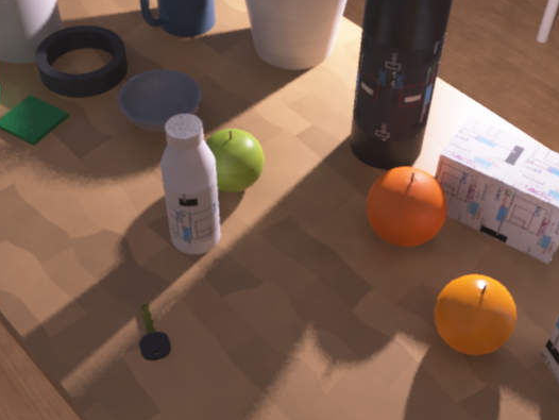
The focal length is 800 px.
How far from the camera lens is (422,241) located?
0.72 meters

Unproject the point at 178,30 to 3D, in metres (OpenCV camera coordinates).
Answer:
(-0.119, -0.211, 0.950)

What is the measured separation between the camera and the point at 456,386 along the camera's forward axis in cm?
65.0

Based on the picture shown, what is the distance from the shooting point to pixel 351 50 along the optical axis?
0.94 metres

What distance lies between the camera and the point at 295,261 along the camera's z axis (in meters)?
0.73

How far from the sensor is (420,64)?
0.72 metres

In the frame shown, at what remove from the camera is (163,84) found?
2.867 feet

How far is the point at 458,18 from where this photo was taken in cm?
216.4

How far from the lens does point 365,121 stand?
2.570ft

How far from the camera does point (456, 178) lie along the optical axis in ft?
2.41

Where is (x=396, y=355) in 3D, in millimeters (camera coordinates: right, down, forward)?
(100, 123, 669)

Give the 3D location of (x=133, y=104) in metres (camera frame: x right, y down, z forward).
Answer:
(-0.155, -0.112, 0.858)
